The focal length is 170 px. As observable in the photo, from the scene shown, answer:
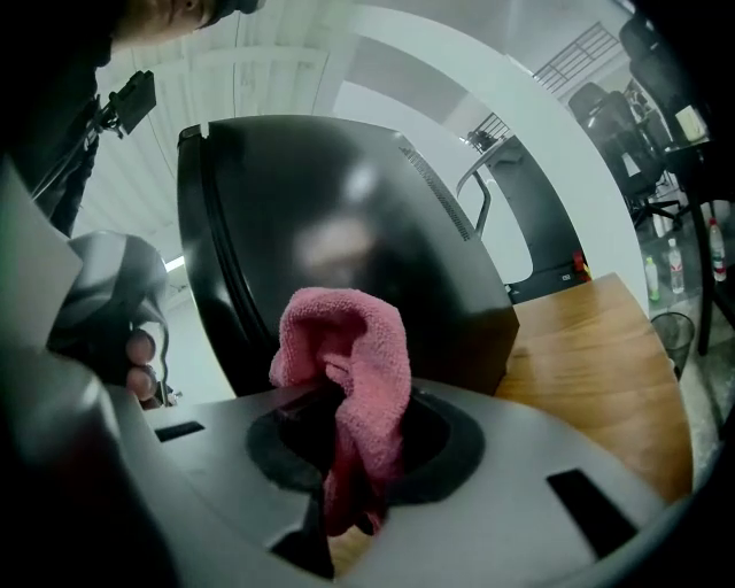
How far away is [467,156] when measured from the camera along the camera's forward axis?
2.298 metres

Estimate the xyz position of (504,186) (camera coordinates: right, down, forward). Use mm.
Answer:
(830, -615, 777)

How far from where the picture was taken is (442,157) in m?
1.778

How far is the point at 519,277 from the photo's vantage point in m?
0.920

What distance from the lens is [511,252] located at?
916 millimetres

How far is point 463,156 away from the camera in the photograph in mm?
2179

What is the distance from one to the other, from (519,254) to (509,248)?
0.077m

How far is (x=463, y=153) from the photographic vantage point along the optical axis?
7.399 feet

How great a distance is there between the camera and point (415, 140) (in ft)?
5.420

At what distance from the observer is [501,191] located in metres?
0.812

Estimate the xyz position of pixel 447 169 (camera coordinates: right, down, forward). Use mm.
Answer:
(969, -1425, 1699)

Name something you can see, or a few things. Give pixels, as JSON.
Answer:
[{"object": "cloth", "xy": [350, 345]}, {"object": "mini fridge", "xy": [343, 218]}, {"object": "grey handle", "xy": [109, 288]}, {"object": "desk", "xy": [586, 368]}]
